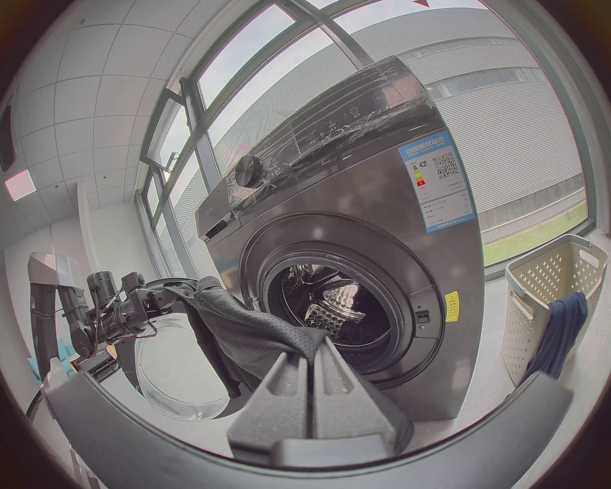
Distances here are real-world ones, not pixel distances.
The vector from point (379, 207) to point (427, 243) has a length of 7.8 centimetres.
The camera is separated from point (241, 111) by 113.3 centimetres.
Point (202, 134) lies at roughly 133.8 centimetres from the camera.
The distance between the lens and point (258, 180) is 26.8 centimetres.
Of point (427, 243) and point (320, 183), the one in front from the camera's view is point (427, 243).
The camera is separated from point (341, 201) by 22.2 centimetres.
The direct distance between point (320, 183) and point (258, 180) works out to 11.4 centimetres.
Point (341, 201) and point (241, 111) are 154.6 centimetres apart.
